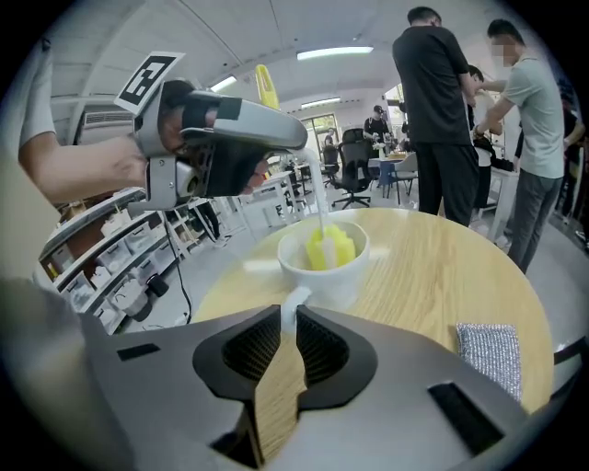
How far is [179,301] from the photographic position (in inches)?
48.62

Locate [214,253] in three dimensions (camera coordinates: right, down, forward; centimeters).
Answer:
(-122.9, 26.1, 199.8)

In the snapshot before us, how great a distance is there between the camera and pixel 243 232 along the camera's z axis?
7.838 feet

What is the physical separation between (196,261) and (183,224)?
81.3cm

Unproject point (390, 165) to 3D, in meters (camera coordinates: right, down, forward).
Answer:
(1.513, -1.121, 1.787)

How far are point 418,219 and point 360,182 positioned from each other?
1719 mm

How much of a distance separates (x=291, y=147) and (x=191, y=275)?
7.046 ft

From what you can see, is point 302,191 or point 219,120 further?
point 302,191

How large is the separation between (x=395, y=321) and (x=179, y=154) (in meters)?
0.29

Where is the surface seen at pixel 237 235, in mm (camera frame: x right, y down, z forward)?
(-973, -13, 2330)

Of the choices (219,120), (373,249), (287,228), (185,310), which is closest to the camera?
(219,120)

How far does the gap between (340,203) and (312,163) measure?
7.956ft

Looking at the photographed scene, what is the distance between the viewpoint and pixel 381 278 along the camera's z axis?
183 mm

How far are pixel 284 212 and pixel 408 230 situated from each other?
130.1cm

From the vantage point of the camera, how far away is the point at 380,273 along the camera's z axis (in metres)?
0.19

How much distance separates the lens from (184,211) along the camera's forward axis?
7.399 ft

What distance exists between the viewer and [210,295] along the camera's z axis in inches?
9.55

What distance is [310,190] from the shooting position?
368.1cm

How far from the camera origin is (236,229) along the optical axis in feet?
8.49

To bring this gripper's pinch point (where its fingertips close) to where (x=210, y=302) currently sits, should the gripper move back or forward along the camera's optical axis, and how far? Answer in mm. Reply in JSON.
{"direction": "forward", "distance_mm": 122}

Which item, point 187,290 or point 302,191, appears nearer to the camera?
point 187,290

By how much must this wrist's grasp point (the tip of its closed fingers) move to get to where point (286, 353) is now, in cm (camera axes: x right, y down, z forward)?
(-0.2, 8.9, 3.3)

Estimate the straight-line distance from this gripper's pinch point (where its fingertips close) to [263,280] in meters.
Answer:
0.16

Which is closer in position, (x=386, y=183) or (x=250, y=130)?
(x=250, y=130)

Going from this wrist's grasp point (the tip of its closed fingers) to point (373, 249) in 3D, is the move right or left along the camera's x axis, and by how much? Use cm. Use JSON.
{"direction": "right", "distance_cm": 15.5}

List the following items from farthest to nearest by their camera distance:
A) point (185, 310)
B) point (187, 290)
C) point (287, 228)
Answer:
1. point (187, 290)
2. point (185, 310)
3. point (287, 228)

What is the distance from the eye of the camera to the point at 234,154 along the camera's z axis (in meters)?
0.13
